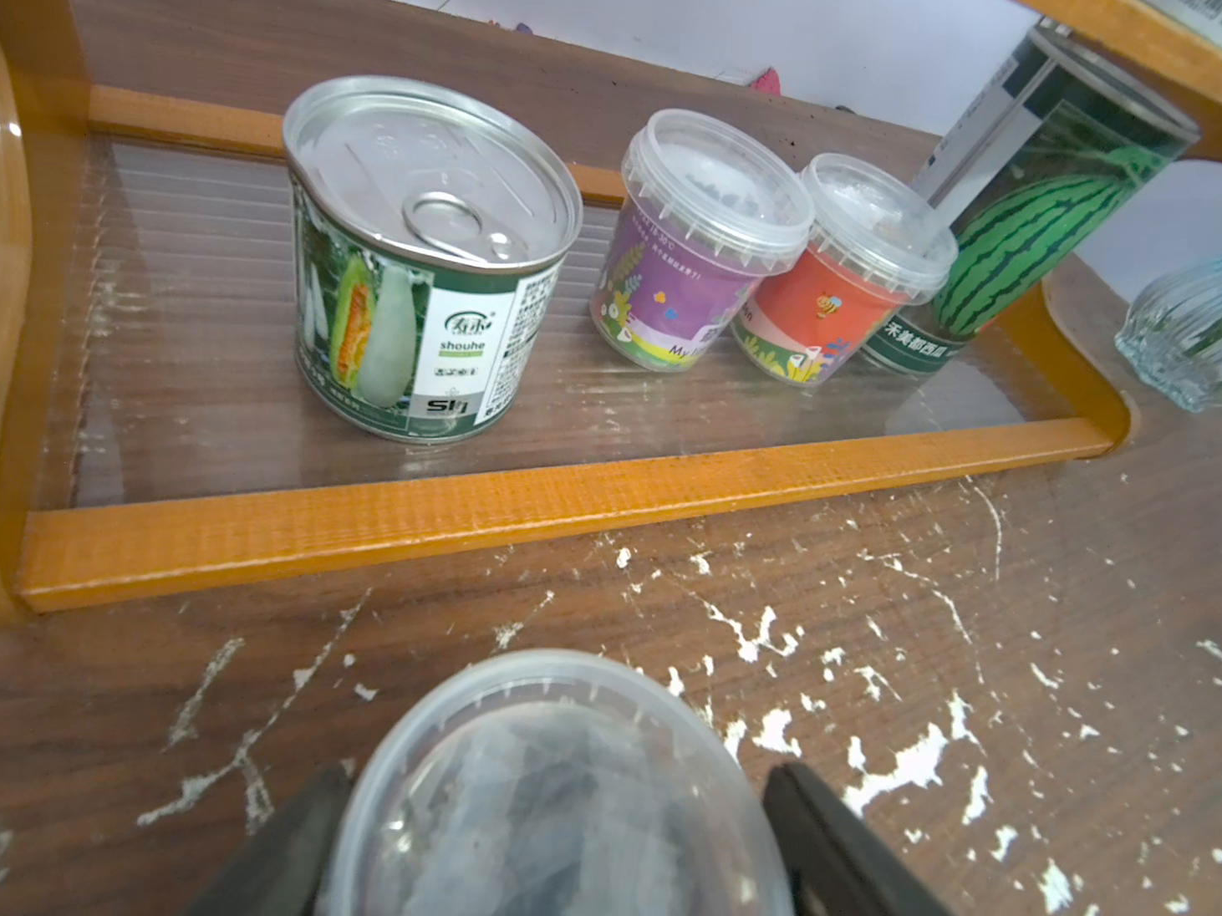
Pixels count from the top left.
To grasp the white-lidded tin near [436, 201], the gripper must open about 0.068 meters.
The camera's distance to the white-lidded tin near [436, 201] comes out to 0.140 meters.
